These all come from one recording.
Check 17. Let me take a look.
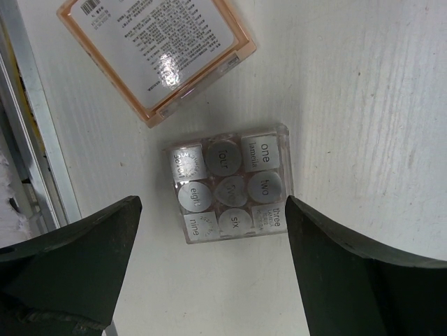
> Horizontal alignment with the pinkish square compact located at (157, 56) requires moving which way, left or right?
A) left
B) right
A
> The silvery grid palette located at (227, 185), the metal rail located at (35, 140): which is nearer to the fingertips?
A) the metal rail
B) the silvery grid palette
B
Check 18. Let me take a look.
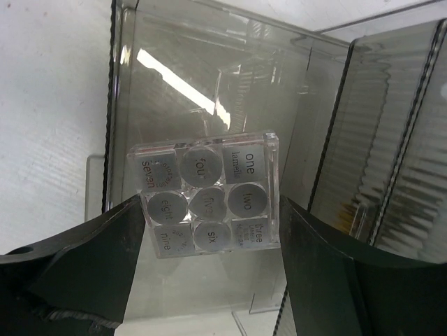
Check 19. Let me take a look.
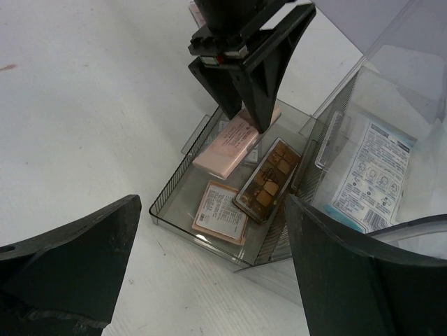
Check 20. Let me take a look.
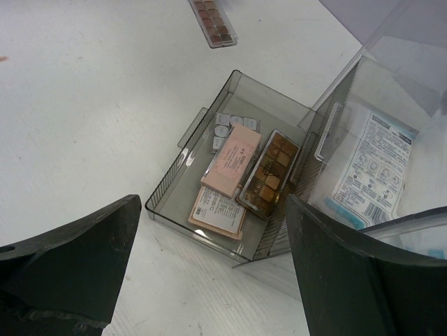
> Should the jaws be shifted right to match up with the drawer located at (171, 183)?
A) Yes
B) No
B
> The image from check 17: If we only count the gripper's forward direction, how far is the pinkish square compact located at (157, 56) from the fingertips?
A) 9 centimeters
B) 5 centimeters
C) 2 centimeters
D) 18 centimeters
B
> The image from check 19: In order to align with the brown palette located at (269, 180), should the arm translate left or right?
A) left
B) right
B
